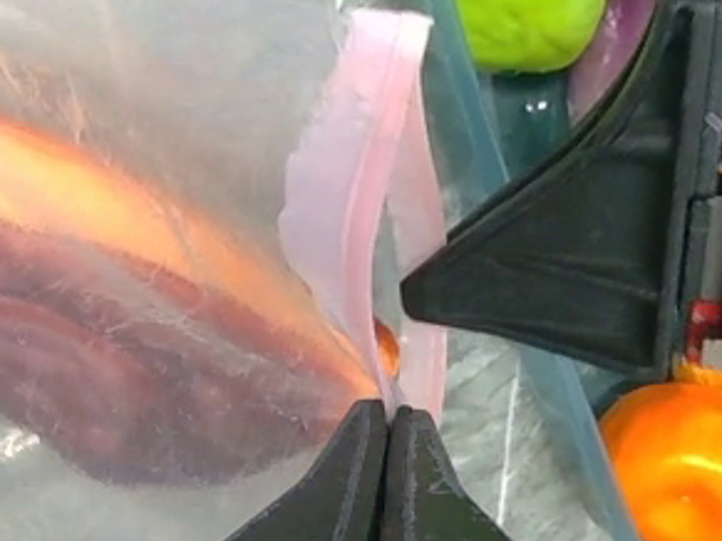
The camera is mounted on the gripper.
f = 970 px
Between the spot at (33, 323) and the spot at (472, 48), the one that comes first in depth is the spot at (472, 48).
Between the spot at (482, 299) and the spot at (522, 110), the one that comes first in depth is the spot at (482, 299).
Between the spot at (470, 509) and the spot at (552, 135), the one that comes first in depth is the spot at (470, 509).
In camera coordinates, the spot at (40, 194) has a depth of 415 mm.
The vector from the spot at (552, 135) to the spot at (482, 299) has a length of 174 mm.
